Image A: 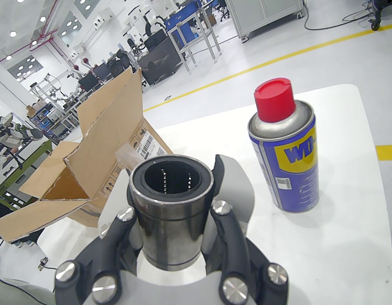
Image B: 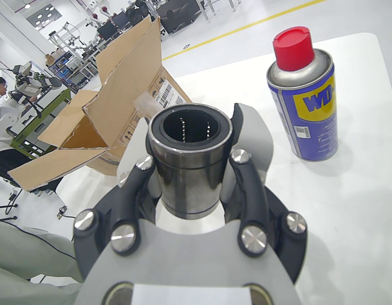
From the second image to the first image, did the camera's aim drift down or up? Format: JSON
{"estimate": "up"}
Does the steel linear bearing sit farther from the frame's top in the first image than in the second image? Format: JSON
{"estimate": "yes"}
